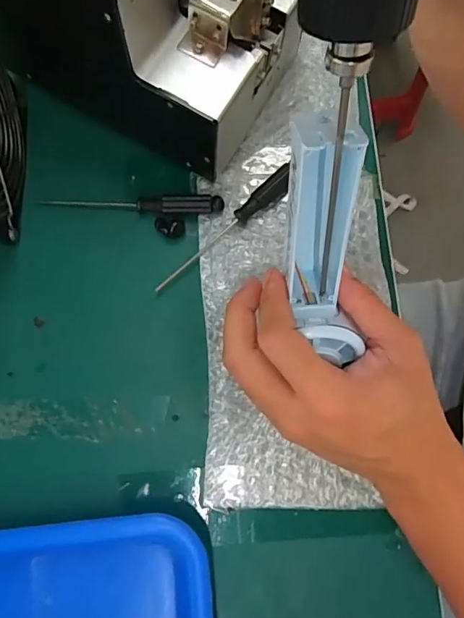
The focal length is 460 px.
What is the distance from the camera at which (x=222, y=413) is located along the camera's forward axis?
29.3cm

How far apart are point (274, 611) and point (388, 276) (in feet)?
0.71

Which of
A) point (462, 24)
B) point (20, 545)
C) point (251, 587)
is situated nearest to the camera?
point (462, 24)

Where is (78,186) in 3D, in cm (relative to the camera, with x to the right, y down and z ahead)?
(-11.2, -9.0, 33.1)

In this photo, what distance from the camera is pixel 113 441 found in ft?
0.96

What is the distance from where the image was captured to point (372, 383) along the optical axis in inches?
9.12

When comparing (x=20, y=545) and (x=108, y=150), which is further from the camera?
(x=108, y=150)

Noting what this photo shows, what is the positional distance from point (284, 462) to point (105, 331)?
141 mm

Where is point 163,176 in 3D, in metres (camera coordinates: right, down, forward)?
(-0.048, -0.094, 0.323)

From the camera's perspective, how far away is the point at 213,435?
0.29m

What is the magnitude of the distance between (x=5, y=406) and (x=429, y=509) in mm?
255

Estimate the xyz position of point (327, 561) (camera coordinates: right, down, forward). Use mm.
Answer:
(57, 151, 287)

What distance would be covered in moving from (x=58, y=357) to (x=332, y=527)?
0.20 m

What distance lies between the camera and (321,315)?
9.57 inches

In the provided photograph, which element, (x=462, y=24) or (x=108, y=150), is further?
(x=108, y=150)

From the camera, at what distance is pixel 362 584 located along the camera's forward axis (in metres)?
0.28

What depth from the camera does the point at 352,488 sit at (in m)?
0.29

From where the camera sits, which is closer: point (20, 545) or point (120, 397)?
point (20, 545)

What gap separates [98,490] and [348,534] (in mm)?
154

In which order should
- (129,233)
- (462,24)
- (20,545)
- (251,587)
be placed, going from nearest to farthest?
(462,24), (20,545), (251,587), (129,233)

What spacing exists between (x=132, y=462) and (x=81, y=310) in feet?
0.34

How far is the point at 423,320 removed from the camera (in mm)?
472

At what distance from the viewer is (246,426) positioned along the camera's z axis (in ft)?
0.97
